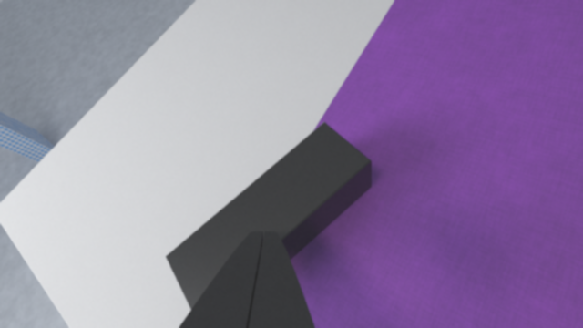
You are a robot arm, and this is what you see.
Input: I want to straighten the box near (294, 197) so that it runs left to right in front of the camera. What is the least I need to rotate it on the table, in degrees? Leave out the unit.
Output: 39
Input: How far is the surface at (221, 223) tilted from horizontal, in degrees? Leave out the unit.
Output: 0
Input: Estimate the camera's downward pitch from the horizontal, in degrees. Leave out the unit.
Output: 60
